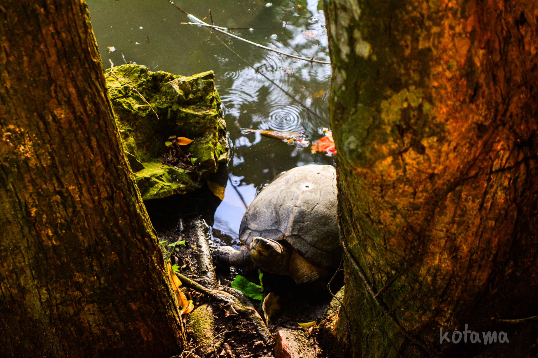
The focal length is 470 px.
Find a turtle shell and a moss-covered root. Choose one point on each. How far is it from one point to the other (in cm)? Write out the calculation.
Turtle shell: pixel (298, 213), depth: about 151.7 cm
Moss-covered root: pixel (235, 303), depth: about 119.6 cm
Offset in the image plane: about 27.6 cm
Depth offset = 151.7 - 119.6 = 32.1 cm
Total distance = sqrt(offset in the image plane^2 + depth offset^2) = sqrt(27.6^2 + 32.1^2) = 42.3 cm
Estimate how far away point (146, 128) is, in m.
1.719
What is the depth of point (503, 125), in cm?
71.4
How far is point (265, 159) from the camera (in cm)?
197.9
